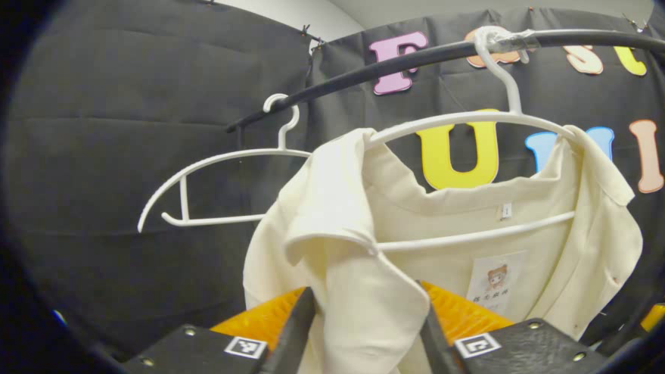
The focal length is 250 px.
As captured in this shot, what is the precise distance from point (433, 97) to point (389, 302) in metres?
0.954

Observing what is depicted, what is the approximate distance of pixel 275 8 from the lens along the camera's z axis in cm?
151.0

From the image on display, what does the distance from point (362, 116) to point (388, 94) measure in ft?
0.537

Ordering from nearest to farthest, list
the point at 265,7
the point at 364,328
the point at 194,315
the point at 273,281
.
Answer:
the point at 364,328 → the point at 273,281 → the point at 194,315 → the point at 265,7

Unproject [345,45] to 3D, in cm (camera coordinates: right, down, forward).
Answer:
(4.9, -89.5, 113.4)

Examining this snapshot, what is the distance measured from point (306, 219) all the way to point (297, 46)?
145.7 centimetres

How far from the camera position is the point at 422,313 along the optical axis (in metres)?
0.093

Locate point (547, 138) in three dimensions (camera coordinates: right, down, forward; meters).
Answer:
(0.698, -0.164, 0.543)

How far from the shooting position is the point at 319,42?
132.9cm

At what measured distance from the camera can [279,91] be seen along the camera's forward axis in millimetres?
1080

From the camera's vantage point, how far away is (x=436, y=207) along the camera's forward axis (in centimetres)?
15.8

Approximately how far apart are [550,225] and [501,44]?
0.193 meters

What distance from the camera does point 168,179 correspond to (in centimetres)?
69.9

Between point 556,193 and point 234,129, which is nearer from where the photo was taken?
point 556,193

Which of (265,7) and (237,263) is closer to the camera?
(237,263)

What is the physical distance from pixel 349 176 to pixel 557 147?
20.5cm

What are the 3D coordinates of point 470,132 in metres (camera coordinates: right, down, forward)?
(0.479, -0.209, 0.721)

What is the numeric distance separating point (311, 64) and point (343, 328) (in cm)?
146.7

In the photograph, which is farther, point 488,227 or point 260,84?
point 260,84

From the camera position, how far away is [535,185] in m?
0.150

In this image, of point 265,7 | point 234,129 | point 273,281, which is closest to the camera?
point 273,281

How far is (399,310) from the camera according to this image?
0.093 metres

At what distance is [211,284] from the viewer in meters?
0.765
